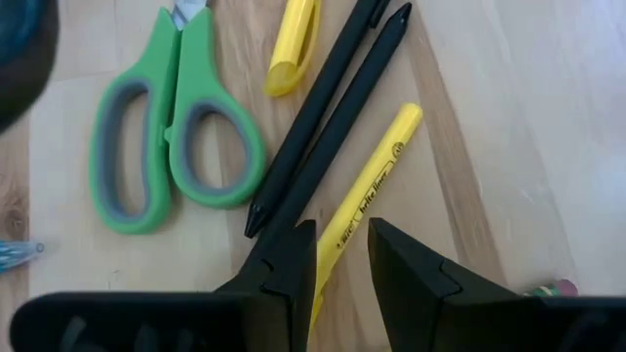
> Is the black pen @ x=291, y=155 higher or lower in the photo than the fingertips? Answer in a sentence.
In the photo, the black pen @ x=291, y=155 appears higher than the fingertips.
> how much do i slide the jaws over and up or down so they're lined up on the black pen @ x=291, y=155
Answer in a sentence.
The end effector points straight at the black pen @ x=291, y=155 after shifting 2.0 cm left and 2.0 cm up.
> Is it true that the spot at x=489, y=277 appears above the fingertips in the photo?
No.
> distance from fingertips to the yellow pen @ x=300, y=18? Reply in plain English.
Straight-line range from the fingertips to the yellow pen @ x=300, y=18: 9.7 cm.
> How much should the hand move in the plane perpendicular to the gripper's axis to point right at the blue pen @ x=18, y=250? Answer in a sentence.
Lining the jaws up with the blue pen @ x=18, y=250 requires a translation of 13.9 cm left and 2.0 cm down.
